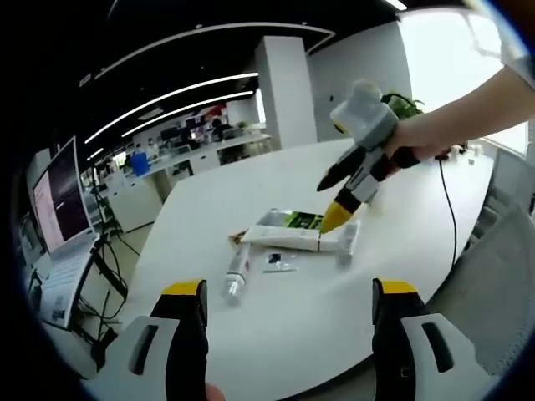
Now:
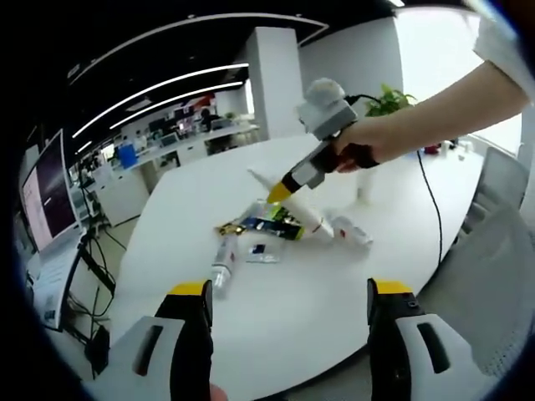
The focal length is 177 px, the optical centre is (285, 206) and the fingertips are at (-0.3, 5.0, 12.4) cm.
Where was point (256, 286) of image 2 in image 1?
[270, 293]
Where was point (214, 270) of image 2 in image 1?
[228, 278]
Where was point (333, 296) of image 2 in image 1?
[347, 303]
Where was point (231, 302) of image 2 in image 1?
[245, 310]
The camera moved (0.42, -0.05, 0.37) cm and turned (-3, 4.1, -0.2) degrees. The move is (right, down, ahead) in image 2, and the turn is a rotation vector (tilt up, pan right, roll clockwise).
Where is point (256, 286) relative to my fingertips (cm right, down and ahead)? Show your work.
Match in image 1: (270, 293)
Lens distortion: small
Without the rotation = (270, 293) rotated by (3, -4.1, 0.2) degrees = (257, 282)
Shift in y = 282 - 286 = -4 px, too small to triangulate
Estimated depth ≈ 24.9 cm
Right of the camera ≈ -4.4 cm
Down from the camera ≈ 12.3 cm
Offset = (right, down, depth) - fingertips = (-4.4, 12.3, 24.9) - (-0.3, 5.0, 12.4) = (-4.1, 7.3, 12.5) cm
Is that point where the fingertips would close? no
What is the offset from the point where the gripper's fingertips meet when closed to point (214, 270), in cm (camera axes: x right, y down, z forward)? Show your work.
Match in image 1: (228, 278)
Lens distortion: small
Without the rotation = (228, 278) rotated by (3, -4.1, 0.2) degrees = (215, 269)
Shift in x = 215 - 214 = 1 px, too small to triangulate
Estimated depth ≈ 24.6 cm
Right of the camera ≈ -10.9 cm
Down from the camera ≈ 10.0 cm
Offset = (right, down, depth) - fingertips = (-10.9, 10.0, 24.6) - (-0.3, 5.0, 12.4) = (-10.6, 5.0, 12.2) cm
Is that point where the fingertips would close? no
